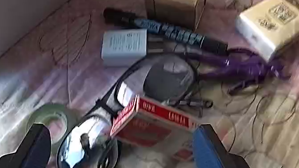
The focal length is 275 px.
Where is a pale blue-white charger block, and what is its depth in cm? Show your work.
Position in the image: (124, 47)
Edges: (101, 49), (148, 47)
Size in pixels = √((148 - 101)² + (49 - 47)²) = 47 px
Physical size ≈ 4.4 cm
Depth = focal length · physical size / size in pixels = 275 · 4.4 / 47 = 25.7 cm
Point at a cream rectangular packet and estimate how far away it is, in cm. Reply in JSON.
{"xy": [275, 23], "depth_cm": 23.1}
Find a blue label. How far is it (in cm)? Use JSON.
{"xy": [164, 29], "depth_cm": 26.5}
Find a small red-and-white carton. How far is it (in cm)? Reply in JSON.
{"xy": [153, 123], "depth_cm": 17.6}
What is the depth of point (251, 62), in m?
0.229
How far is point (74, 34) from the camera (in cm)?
29.6
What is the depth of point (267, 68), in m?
0.221
